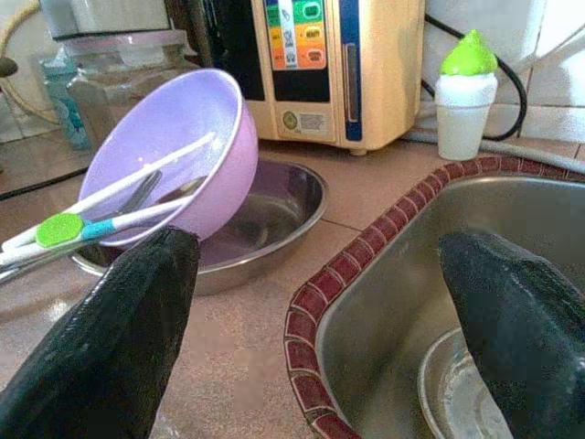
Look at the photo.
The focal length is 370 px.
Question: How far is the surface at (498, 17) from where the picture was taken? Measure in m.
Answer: 0.380 meters

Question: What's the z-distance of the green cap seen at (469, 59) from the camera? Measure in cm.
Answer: 32.6 centimeters

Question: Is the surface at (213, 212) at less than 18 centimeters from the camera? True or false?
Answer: False

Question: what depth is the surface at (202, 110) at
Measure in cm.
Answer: 29.9 centimeters

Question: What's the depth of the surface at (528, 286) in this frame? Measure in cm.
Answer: 6.8 centimeters

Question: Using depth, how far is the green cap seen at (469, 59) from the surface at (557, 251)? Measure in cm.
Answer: 19.4 centimeters

